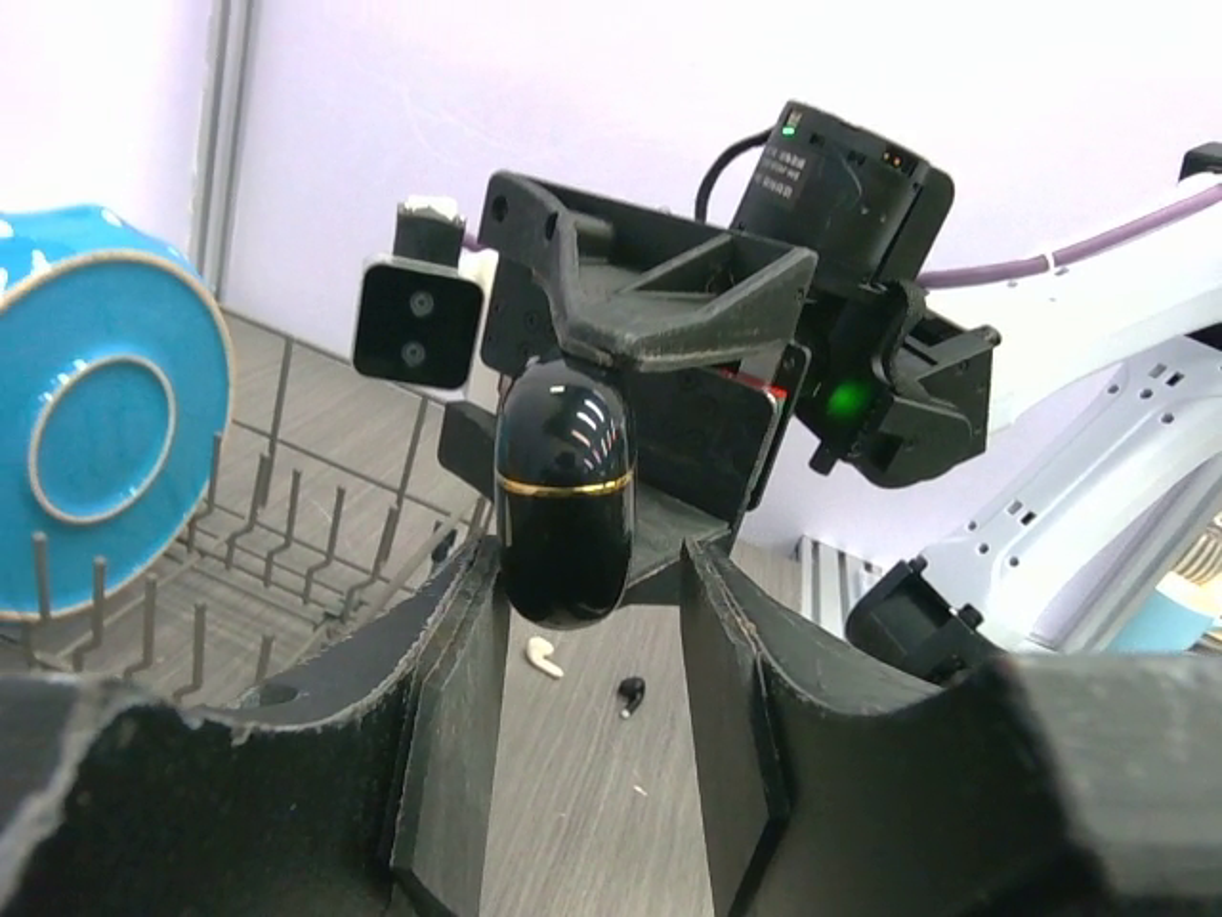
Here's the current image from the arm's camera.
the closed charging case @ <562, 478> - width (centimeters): 2.2
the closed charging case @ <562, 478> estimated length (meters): 0.044
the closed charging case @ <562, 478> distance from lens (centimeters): 11.4
